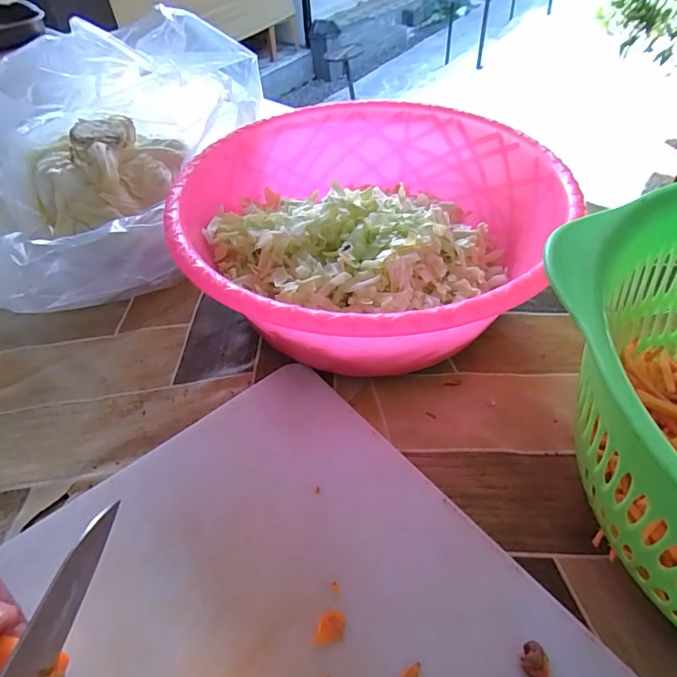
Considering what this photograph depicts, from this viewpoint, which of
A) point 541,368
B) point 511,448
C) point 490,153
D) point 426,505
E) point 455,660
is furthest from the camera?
point 490,153

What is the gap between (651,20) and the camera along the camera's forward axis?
1584 mm

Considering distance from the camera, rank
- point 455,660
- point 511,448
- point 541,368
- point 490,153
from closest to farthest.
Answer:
1. point 455,660
2. point 511,448
3. point 541,368
4. point 490,153

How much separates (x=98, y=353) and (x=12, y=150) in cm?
17.8

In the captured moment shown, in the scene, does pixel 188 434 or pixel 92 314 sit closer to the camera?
pixel 188 434

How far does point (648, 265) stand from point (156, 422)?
27.3cm

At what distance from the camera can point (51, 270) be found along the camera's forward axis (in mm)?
290

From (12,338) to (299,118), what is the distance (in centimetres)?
26.4

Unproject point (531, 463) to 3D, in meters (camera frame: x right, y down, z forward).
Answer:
(0.104, 0.068, 0.244)

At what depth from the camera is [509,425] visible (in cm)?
26.0

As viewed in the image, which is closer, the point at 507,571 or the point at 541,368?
the point at 507,571

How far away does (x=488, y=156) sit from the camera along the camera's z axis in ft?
1.09

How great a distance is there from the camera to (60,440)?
0.27m

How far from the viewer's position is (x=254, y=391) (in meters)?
0.27

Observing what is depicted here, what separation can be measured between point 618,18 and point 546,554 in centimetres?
201.6

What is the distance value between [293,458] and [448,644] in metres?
0.11

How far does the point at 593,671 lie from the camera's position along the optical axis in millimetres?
177

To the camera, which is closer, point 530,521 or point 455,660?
point 455,660

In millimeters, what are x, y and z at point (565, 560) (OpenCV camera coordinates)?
(106, 104, 212)

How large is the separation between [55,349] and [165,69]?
8.77 inches

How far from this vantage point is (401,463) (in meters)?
0.24

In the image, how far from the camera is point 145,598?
204 mm

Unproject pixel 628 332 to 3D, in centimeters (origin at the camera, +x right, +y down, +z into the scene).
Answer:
(15.3, -0.3, 23.9)
